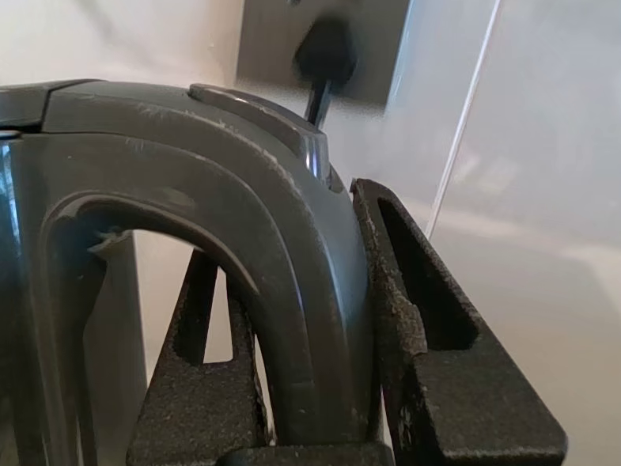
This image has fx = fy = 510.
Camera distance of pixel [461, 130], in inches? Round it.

11 inches

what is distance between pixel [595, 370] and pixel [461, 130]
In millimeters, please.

173 millimeters

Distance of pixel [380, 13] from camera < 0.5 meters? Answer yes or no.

Yes

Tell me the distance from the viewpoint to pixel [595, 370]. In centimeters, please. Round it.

33 centimeters

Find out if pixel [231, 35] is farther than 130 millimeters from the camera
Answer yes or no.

Yes

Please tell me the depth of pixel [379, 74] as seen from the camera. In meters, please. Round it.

0.28 meters

